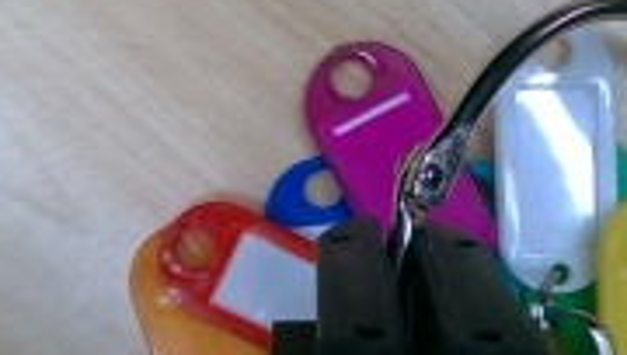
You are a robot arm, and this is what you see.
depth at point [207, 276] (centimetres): 12.7
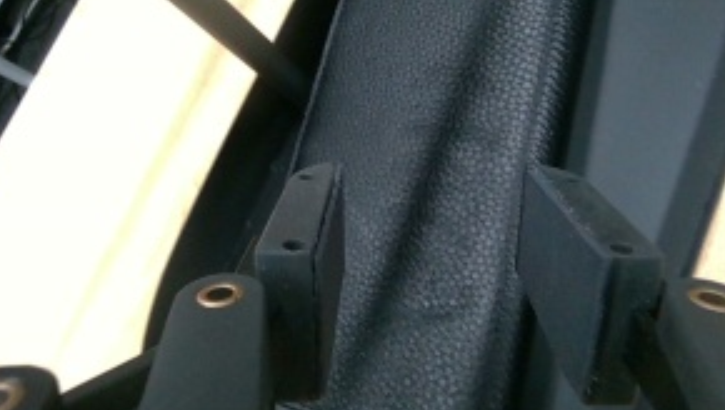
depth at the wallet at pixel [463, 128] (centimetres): 16.9
